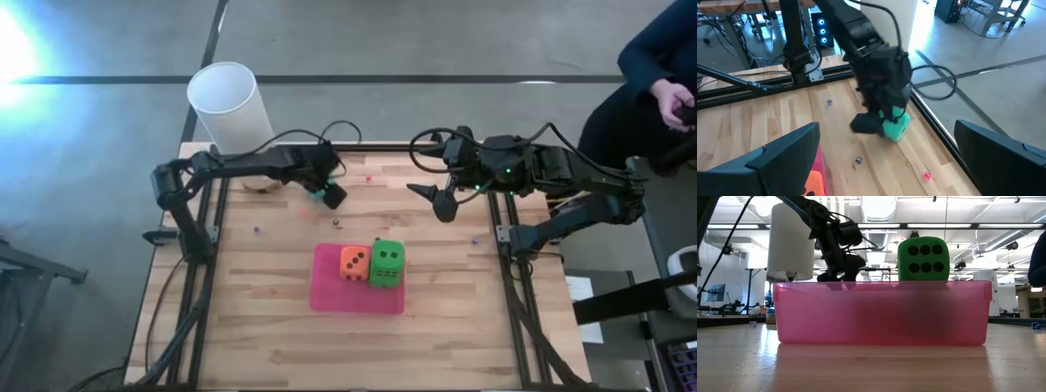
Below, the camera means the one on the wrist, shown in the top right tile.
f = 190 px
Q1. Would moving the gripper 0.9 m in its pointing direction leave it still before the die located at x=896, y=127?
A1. no

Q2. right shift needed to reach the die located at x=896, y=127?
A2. yes

